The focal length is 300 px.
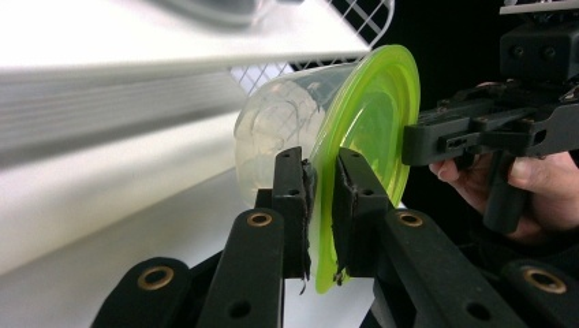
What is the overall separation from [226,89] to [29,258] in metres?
0.307

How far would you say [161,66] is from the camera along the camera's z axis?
0.143 metres

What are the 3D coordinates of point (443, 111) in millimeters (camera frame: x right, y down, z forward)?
(99, -34, 190)

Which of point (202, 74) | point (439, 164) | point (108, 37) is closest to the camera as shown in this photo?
point (108, 37)

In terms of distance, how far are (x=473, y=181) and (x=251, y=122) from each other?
0.619 ft

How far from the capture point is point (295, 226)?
0.080 metres

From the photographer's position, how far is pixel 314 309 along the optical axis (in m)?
0.343

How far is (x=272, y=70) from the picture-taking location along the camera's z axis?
1.884 feet

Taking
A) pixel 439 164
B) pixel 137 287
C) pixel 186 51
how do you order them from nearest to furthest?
pixel 137 287, pixel 186 51, pixel 439 164

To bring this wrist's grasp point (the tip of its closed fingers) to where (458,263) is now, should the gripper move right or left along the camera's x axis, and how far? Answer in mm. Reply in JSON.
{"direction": "right", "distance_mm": 23}

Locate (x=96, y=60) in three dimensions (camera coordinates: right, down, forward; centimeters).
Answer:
(-8.0, -4.3, 12.1)

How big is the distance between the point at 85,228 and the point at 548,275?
29.5 cm

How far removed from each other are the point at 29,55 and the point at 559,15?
0.266 metres

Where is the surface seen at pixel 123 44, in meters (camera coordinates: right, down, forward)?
(-0.076, -0.055, 0.134)

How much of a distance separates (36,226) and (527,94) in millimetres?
364

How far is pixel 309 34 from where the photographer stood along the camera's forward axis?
0.261 meters

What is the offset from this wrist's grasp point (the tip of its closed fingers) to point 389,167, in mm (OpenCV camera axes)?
(51, -6, 67)

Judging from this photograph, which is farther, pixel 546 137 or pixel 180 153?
pixel 180 153

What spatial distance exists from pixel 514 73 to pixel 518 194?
87 mm

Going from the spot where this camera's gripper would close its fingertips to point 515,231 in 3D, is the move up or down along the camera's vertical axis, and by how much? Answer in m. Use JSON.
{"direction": "down", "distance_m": 0.048}

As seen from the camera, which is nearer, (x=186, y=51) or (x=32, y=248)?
(x=186, y=51)

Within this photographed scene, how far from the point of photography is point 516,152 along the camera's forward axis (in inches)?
6.74

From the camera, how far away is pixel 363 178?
8.6 cm

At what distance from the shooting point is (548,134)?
0.168 meters

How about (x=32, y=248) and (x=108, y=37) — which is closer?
(x=108, y=37)

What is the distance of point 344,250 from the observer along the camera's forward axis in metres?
0.084

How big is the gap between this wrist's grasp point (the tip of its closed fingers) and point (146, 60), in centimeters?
9.7
